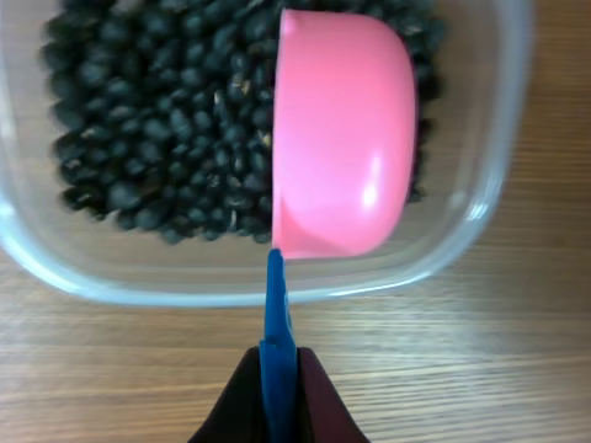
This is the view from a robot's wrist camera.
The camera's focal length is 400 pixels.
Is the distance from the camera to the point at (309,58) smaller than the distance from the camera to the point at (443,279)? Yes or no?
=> Yes
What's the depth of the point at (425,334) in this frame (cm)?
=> 24.9 cm
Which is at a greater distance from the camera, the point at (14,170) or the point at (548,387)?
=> The point at (548,387)
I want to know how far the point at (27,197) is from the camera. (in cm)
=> 11.5 cm
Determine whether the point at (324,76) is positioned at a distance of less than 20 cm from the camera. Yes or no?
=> Yes
